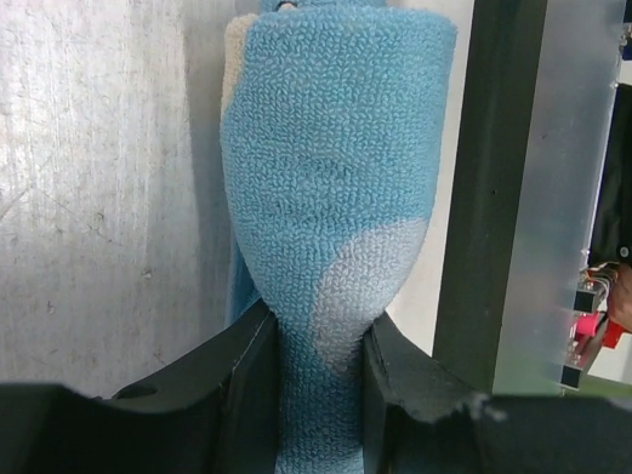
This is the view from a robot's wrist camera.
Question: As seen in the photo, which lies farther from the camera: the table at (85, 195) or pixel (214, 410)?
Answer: table at (85, 195)

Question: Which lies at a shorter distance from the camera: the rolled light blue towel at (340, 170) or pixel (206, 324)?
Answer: rolled light blue towel at (340, 170)

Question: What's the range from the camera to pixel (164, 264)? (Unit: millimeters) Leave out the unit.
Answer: 131

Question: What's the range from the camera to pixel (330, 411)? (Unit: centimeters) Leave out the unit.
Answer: 11.8

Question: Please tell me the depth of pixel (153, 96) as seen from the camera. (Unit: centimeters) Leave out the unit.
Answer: 12.1

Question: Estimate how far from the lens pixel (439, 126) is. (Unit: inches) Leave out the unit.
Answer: 4.6

